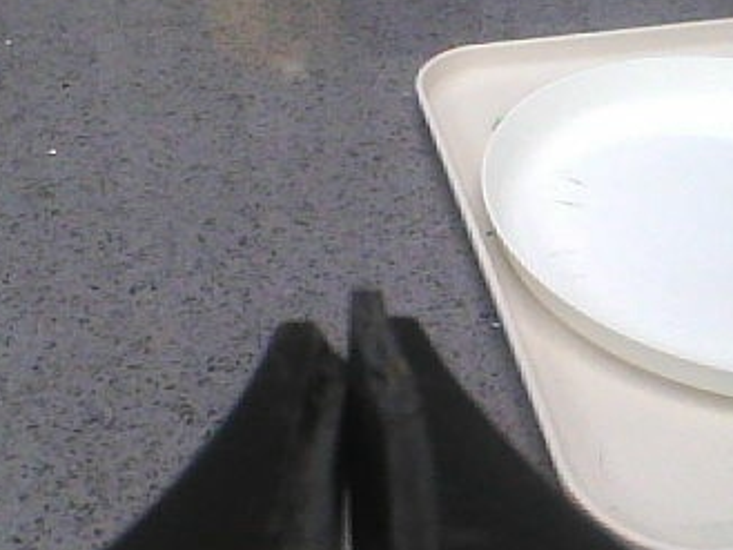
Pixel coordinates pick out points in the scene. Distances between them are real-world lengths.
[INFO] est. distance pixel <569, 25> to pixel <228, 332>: 0.256 meters
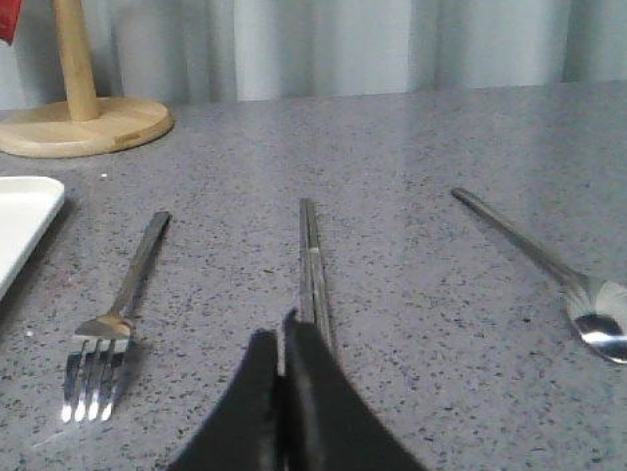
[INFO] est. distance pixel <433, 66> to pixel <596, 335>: 0.449 meters
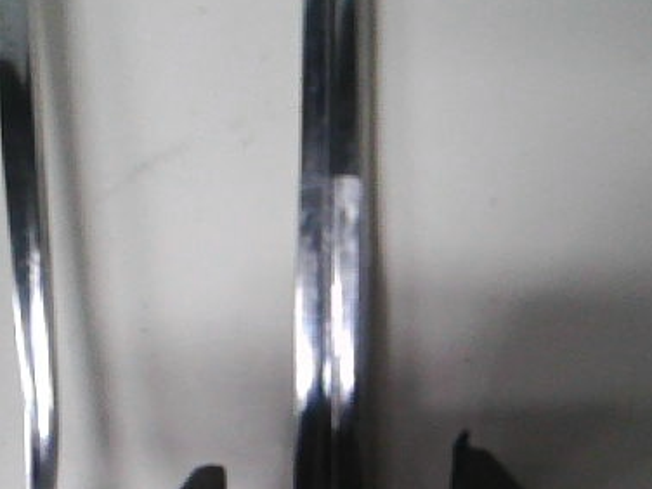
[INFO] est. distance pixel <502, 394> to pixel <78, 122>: 0.078 meters
